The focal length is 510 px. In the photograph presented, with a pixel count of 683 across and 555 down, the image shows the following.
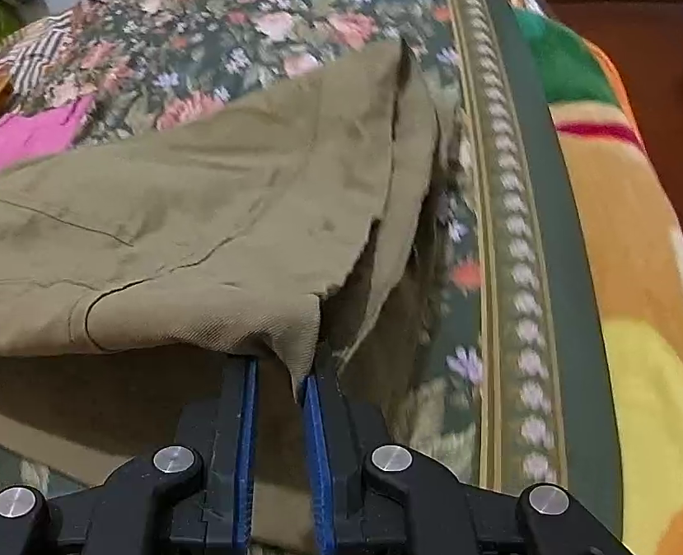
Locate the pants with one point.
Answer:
(139, 228)

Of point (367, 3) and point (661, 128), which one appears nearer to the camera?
point (367, 3)

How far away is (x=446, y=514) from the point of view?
6.9 cm

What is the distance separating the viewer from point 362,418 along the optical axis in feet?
0.309

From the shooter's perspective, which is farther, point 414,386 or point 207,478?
point 414,386

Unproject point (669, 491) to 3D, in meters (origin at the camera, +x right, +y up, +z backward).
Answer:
(0.141, -0.092, -0.169)

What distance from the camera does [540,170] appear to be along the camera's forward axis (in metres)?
0.316

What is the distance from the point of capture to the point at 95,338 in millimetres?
137

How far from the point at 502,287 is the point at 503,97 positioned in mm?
176

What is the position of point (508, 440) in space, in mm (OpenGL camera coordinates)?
(73, -70, -204)

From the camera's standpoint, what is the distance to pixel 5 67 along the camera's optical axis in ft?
3.062

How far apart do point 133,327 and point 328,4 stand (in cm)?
43.1

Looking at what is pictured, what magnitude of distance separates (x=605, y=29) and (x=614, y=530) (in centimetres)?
165.9

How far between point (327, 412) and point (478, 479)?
12.7cm

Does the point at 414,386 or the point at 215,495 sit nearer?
the point at 215,495

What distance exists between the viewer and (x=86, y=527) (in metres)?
0.063

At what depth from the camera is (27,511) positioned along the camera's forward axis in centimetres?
6.0

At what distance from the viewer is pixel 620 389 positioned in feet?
0.702
